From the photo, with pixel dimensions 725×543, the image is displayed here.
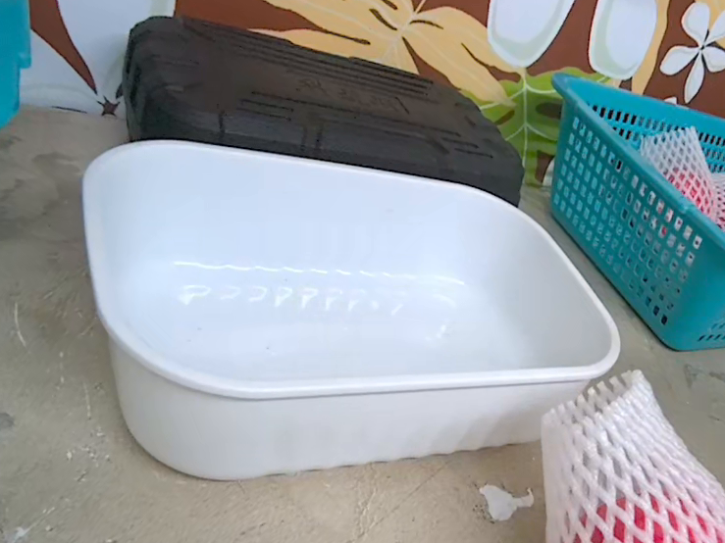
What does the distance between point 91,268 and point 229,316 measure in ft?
0.343

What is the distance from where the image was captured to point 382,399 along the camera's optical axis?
0.272m

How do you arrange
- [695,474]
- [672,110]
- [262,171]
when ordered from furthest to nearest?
[672,110] > [262,171] > [695,474]

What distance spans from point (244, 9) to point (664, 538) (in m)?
0.448

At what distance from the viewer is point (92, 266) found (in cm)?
27.5

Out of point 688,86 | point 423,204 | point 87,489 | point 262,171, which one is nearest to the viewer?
point 87,489

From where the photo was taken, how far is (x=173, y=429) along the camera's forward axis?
266mm

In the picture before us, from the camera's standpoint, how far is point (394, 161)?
437 mm

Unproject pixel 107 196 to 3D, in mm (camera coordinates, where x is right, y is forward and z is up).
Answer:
(-101, 326, 27)

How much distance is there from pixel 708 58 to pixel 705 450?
1.483 ft

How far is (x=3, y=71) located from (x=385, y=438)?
0.184 meters

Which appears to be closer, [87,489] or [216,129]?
[87,489]

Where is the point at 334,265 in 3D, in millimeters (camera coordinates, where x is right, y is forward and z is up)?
(-13, 414, 2)

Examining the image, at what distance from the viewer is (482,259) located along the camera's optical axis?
43.1 cm

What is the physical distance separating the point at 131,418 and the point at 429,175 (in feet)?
0.786

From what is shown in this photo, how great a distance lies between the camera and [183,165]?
14.32 inches

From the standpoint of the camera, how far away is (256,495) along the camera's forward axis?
0.950ft

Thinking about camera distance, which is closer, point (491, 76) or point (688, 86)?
point (491, 76)

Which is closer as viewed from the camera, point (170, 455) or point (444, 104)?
point (170, 455)

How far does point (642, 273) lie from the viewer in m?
0.476

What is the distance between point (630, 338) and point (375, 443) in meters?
0.260

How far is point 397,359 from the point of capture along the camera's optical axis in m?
0.377

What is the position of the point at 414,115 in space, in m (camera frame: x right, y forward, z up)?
(0.041, 0.485, 0.101)
